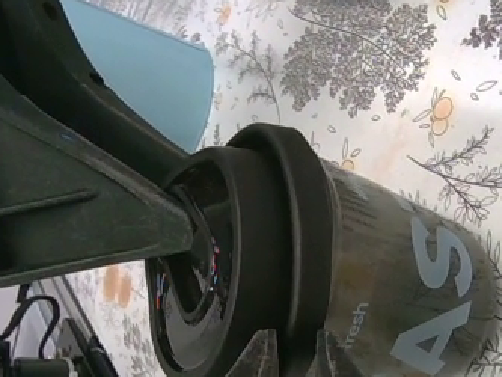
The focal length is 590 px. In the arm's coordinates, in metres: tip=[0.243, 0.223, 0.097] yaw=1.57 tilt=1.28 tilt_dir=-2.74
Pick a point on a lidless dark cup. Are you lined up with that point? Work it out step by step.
Lidless dark cup: pixel (306, 248)
Going straight down, the gripper lands at: (299, 345)
Error right in the picture ≈ 0.007 m
Error up in the picture ≈ 0.023 m
Picture right, in the arm's axes = (cos(yaw), sin(yaw)) = (cos(1.57), sin(1.57)) = (0.001, 1.000)
Picture up, in the arm's axes = (-sin(yaw), cos(yaw)) = (-1.000, 0.001)
Move = error right * picture right + error up * picture up = 0.007 * (0.001, 1.000) + 0.023 * (-1.000, 0.001) = (-0.023, 0.007) m
Target = tip + move = (0.243, 0.223) + (-0.023, 0.007) = (0.220, 0.230) m
Length of the move = sqrt((-0.023)^2 + 0.007^2) = 0.024 m
Lined up (within 0.02 m)? 0.024 >= 0.02, so no
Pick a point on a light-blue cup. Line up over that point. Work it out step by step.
Light-blue cup: pixel (162, 74)
Going straight down, the gripper lands at: (299, 345)
Error right in the picture ≈ -0.235 m
Error up in the picture ≈ 0.204 m
Picture right, in the arm's axes = (cos(yaw), sin(yaw)) = (cos(1.57), sin(1.57)) = (0.001, 1.000)
Picture up, in the arm's axes = (-sin(yaw), cos(yaw)) = (-1.000, 0.001)
Move = error right * picture right + error up * picture up = -0.235 * (0.001, 1.000) + 0.204 * (-1.000, 0.001) = (-0.204, -0.235) m
Target = tip + move = (0.243, 0.223) + (-0.204, -0.235) = (0.039, -0.012) m
Length of the move = sqrt((-0.204)^2 + (-0.235)^2) = 0.311 m
Lined up to begin with (within 0.02 m)? 0.311 >= 0.02, so no
